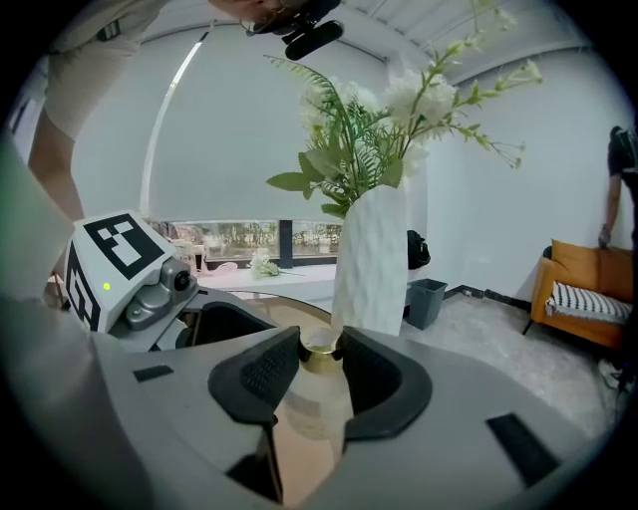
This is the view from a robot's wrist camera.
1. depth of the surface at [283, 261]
Relative to the camera, the surface at [283, 261] sits at a depth of 86.4 cm.
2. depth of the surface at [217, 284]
Relative to the camera, the surface at [217, 284] sits at a depth of 56.0 cm.
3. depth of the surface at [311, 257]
Relative to the camera, the surface at [311, 257] sits at a depth of 98.7 cm.
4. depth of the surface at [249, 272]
Relative to the camera, the surface at [249, 272] sits at a depth of 74.9 cm.
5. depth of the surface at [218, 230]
Relative to the camera, the surface at [218, 230] sits at a depth of 78.9 cm.
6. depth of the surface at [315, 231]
Relative to the camera, the surface at [315, 231] sits at a depth of 101.2 cm.
